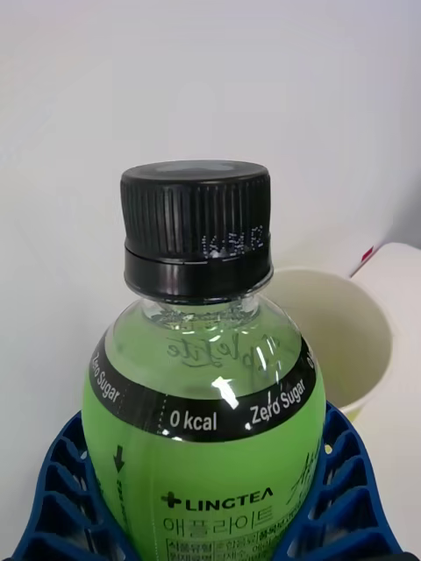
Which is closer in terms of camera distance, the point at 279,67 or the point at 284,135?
the point at 279,67

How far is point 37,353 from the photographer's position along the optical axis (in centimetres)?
29.9

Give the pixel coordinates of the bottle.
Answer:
(202, 368)

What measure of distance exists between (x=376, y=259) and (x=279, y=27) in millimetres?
557

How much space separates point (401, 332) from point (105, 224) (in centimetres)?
57.6

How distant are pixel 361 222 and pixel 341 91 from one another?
254 millimetres

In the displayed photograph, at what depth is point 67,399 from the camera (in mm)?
341

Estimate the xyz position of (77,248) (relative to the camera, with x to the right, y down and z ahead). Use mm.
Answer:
(-109, -28, 285)

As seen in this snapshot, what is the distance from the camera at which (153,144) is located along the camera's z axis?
0.298 meters

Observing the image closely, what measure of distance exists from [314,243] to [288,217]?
9.7 cm

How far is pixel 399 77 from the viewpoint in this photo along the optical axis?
1.578 ft

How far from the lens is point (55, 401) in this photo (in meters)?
0.332

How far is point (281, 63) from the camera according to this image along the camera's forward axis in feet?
1.119

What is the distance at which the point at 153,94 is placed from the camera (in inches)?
11.00

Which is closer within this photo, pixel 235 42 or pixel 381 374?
pixel 235 42

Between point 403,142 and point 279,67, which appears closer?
point 279,67

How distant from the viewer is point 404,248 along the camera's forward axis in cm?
76.6

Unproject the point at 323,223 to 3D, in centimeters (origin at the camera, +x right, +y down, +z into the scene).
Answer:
(17.5, -9.1, 52.9)
